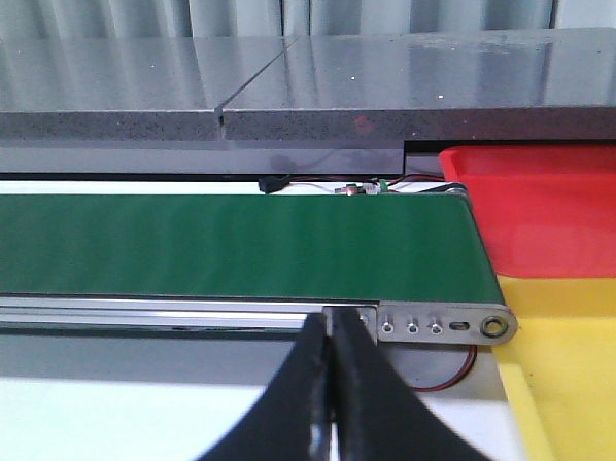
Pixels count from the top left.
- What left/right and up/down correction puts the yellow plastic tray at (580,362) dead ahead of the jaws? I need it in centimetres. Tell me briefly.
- Slide 16.8 centimeters right and 14.7 centimeters down.
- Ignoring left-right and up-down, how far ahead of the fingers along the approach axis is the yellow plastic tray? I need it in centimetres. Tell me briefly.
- About 19.2 centimeters along the axis.
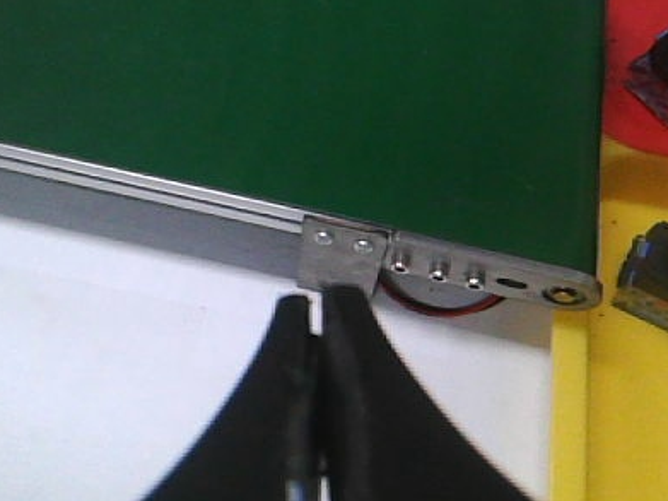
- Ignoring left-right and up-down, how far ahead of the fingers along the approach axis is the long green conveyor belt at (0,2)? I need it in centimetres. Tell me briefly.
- About 25.3 centimeters along the axis.
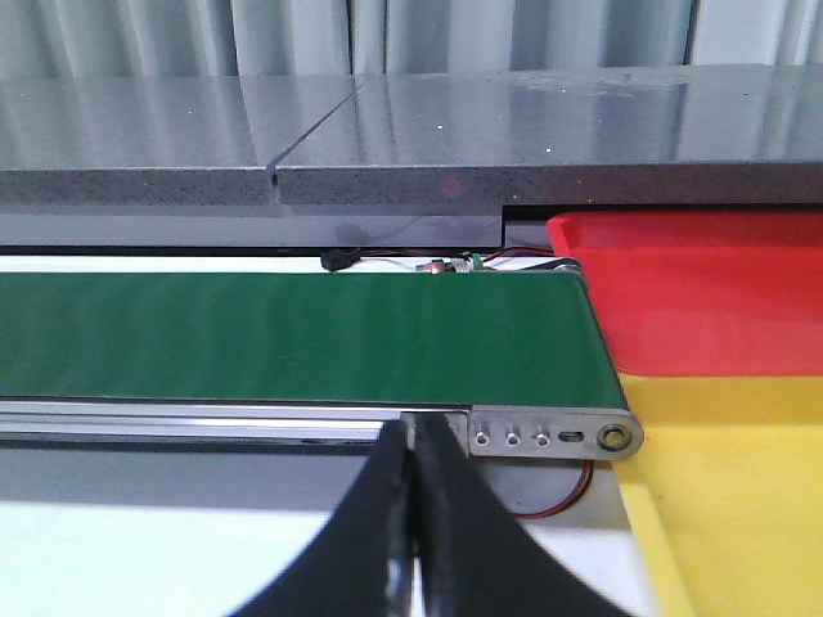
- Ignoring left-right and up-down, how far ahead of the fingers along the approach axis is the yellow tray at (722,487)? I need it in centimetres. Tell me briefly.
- About 18.8 centimeters along the axis.
